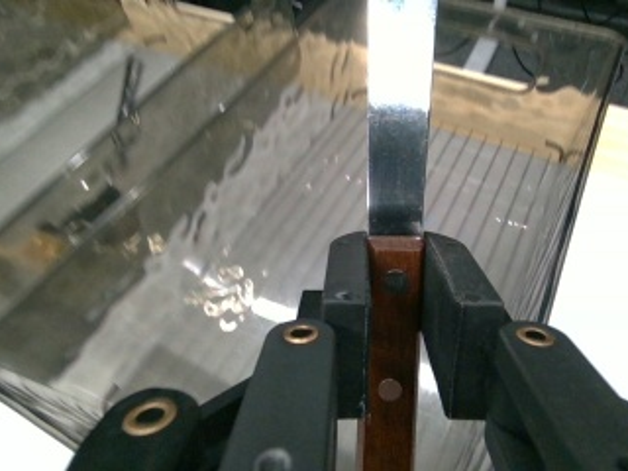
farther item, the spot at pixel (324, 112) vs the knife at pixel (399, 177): The spot at pixel (324, 112).
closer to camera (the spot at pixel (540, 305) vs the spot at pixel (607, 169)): The spot at pixel (540, 305).
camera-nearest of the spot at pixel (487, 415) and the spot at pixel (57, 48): The spot at pixel (487, 415).
